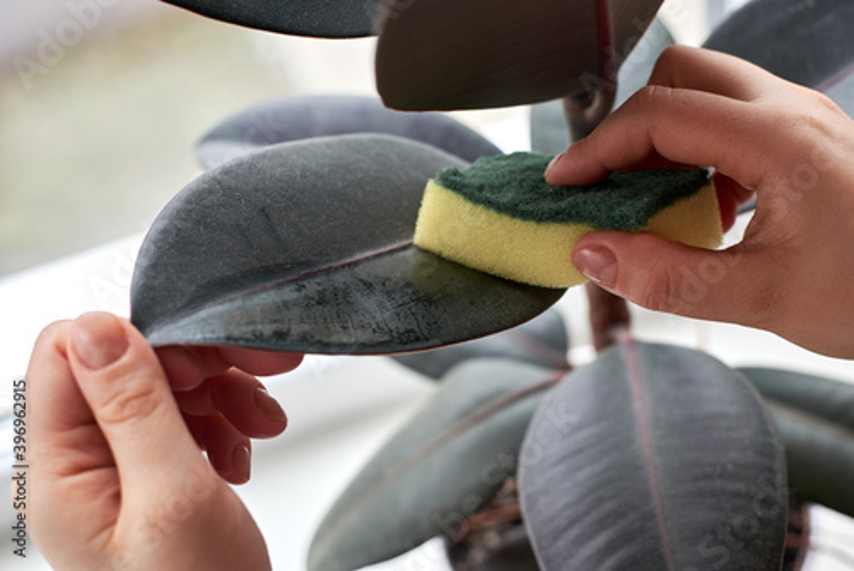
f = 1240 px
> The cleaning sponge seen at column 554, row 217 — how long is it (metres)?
0.091 m
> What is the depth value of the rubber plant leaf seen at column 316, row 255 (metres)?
0.362 m
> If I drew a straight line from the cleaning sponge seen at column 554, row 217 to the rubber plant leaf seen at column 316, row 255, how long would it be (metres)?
0.072 m
